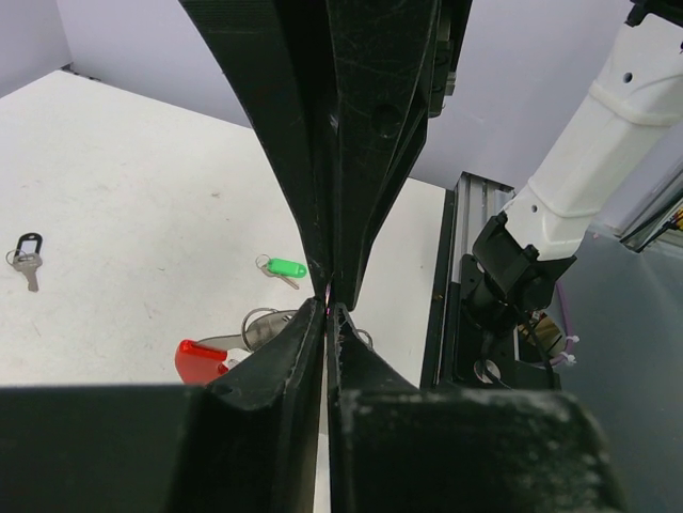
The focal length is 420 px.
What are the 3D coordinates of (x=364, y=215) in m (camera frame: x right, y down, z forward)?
(0.008, -0.014, 0.127)

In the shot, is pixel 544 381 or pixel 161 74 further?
pixel 161 74

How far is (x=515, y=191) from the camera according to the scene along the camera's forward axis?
2.373 ft

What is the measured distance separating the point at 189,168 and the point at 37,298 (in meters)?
0.268

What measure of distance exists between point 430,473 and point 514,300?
43.3 cm

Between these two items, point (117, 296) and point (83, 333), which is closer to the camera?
point (83, 333)

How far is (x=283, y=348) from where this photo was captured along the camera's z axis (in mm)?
99

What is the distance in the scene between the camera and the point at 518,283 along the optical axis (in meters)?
0.408

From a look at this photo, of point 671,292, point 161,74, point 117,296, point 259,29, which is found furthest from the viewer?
point 161,74

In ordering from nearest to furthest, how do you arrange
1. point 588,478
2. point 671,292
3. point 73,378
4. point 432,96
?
point 588,478 < point 432,96 < point 73,378 < point 671,292

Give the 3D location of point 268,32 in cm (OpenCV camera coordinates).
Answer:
(-1.5, -5.0, 9.1)

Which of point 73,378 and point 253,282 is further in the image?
point 253,282

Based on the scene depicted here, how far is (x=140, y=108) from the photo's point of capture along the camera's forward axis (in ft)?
2.253

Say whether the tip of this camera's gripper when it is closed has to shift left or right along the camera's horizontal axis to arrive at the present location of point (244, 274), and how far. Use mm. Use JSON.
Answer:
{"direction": "left", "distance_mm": 107}

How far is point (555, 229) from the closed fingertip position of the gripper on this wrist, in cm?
29.9

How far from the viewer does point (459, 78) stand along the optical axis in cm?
62.1

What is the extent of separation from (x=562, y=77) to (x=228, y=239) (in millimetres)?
514

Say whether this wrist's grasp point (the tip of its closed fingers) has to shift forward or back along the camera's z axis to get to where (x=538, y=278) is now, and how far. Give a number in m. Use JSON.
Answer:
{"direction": "forward", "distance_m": 0.254}

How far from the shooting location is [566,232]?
373mm

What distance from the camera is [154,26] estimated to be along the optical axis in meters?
0.679

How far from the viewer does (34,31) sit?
674 millimetres

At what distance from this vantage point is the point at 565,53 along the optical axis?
566 millimetres

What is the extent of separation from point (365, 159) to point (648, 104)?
0.280 m

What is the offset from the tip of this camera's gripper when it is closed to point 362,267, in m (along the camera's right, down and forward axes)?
(0.013, -0.015, -0.004)

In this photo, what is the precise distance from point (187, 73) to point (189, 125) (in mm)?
114

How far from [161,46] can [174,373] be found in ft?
1.882

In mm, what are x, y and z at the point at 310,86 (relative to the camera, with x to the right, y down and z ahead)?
(-7, -45, 107)
